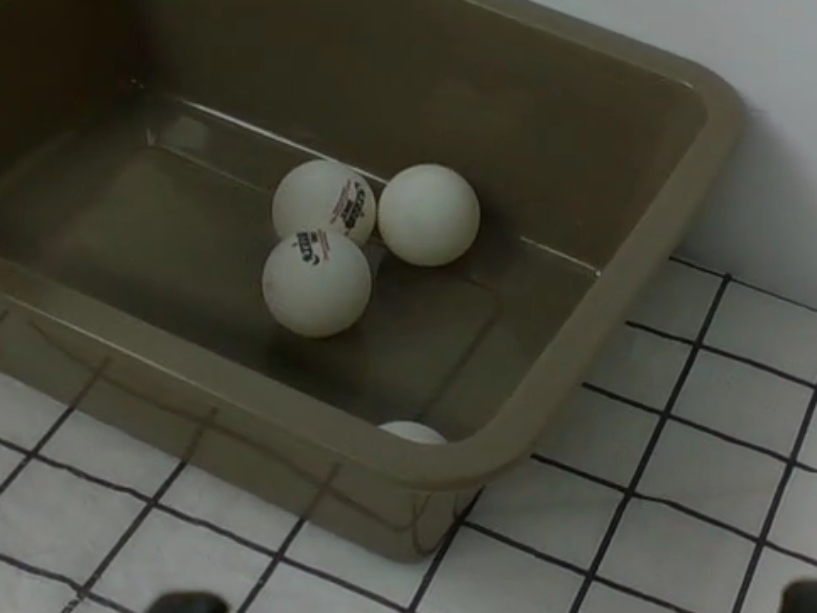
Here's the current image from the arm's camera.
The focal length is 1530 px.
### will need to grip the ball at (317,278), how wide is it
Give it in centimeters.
About 3.9 centimeters

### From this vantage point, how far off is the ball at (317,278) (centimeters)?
About 54.9 centimeters

